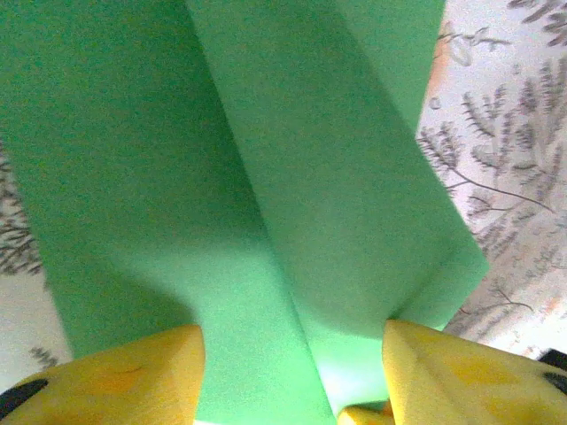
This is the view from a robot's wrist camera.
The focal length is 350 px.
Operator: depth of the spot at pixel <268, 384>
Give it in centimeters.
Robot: Approximately 11.4 centimeters
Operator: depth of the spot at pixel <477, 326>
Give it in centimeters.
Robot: Approximately 19.0 centimeters
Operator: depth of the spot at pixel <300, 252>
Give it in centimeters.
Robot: Approximately 9.6 centimeters
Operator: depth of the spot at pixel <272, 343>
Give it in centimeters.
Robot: Approximately 10.7 centimeters
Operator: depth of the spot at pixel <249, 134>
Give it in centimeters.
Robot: Approximately 7.9 centimeters
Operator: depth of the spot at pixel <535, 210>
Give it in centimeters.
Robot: Approximately 16.5 centimeters
